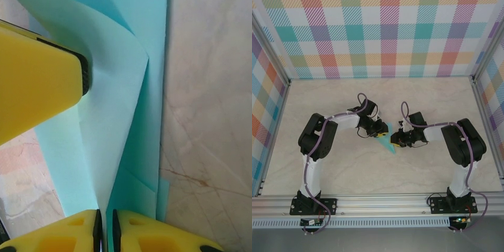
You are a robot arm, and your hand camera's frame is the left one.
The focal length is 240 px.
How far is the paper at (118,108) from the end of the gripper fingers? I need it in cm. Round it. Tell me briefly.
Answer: Straight-line range from the fingertips to the paper at (118,108): 5 centimetres.
